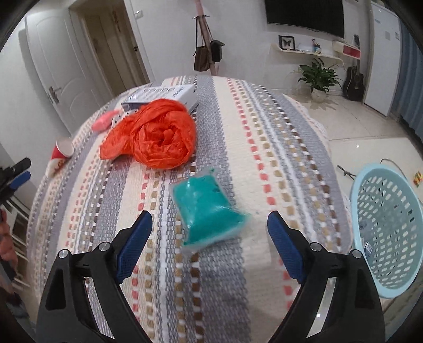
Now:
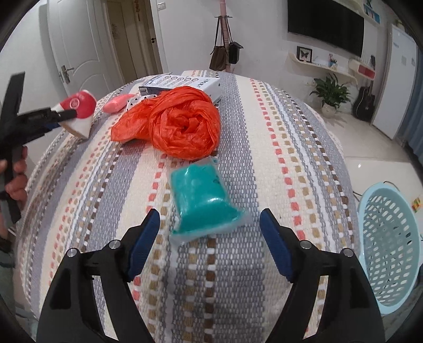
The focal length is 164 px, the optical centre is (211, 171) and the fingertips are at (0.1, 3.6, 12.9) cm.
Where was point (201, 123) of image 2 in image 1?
[175, 133]
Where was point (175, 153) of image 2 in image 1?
[155, 165]
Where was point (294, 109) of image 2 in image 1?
[271, 103]
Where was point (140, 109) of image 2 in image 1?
[122, 126]
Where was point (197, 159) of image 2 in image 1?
[177, 167]
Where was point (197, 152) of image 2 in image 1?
[174, 161]
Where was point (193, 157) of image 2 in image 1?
[172, 166]
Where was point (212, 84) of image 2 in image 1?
[186, 92]
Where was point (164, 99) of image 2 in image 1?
[142, 115]
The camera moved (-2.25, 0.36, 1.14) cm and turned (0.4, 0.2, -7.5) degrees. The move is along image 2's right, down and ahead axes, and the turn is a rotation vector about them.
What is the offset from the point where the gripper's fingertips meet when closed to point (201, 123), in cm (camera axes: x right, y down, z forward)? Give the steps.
Same point in image 1: (175, 133)
Lens distortion: small
Without the rotation = (175, 133) rotated by (-0.4, -0.2, 7.5) degrees = (180, 130)
Disparity in x = 180 - 201 = -21 px
Pixels from centre = 180 - 211 = -31 px
Depth = (focal length × move right - pixels from centre × move ahead) / disparity = (164 × (-2.25) - (-31) × 1.14) / (-21) = (-369 - (-35.34)) / (-21) = -333.66 / (-21) = 15.9 cm
Right of the camera = (x - centre x) × depth / focal length = (201 - 211) × 15.9 / 164 = -1.0 cm
Down from the camera = (y - centre y) × depth / focal length = (123 - 171) × 15.9 / 164 = -4.7 cm
From the fingertips = (right, down, depth) - fingertips = (-1.0, -4.7, 15.9) - (0.1, 3.6, 12.9) = (-1.1, -8.3, 3.0) cm
Would the fingertips close on that exact spot? no
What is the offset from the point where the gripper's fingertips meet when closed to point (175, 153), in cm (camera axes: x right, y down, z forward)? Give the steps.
Same point in image 1: (155, 165)
Lens distortion: too large to triangulate
Estimated depth ≈ 14.2 cm
Right of the camera = (x - centre x) × depth / focal length = (175 - 211) × 14.2 / 164 = -3.1 cm
Down from the camera = (y - centre y) × depth / focal length = (153 - 171) × 14.2 / 164 = -1.6 cm
From the fingertips = (right, down, depth) - fingertips = (-3.1, -1.6, 14.2) - (0.1, 3.6, 12.9) = (-3.2, -5.2, 1.3) cm
Would the fingertips close on that exact spot? no
